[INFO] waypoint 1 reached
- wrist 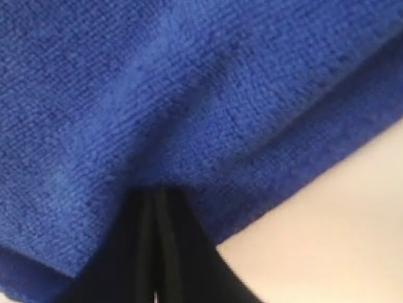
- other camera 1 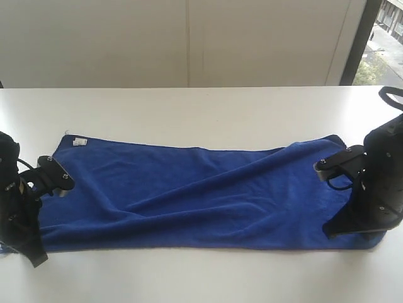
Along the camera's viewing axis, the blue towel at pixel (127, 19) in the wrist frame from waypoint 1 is 10.9 centimeters out.
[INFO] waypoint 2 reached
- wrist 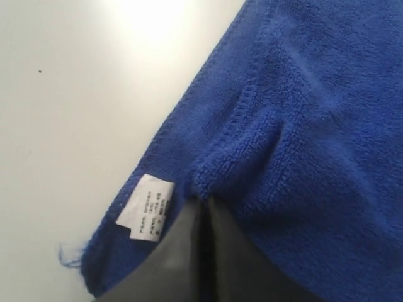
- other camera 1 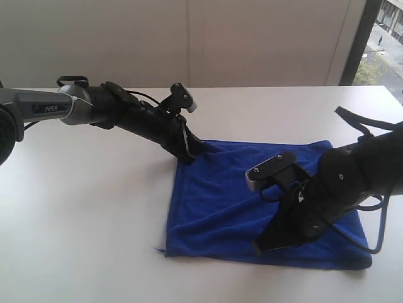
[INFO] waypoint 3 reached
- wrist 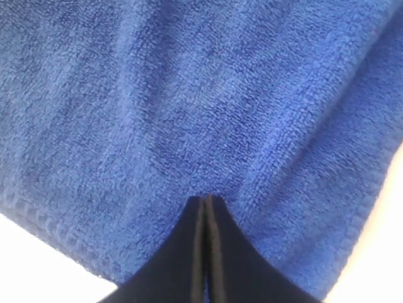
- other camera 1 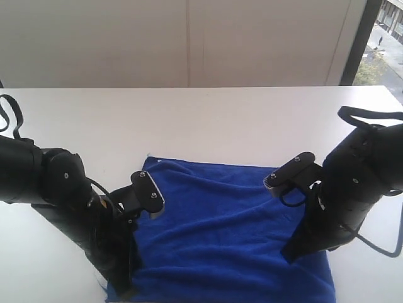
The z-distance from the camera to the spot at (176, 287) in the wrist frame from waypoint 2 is 6.3 centimeters.
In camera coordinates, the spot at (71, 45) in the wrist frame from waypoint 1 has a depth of 11.0 centimeters.
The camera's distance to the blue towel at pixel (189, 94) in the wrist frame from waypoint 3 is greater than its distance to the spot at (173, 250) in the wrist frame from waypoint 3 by 5.6 centimeters.
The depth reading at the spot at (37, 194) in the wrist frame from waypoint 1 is 11.9 centimeters.
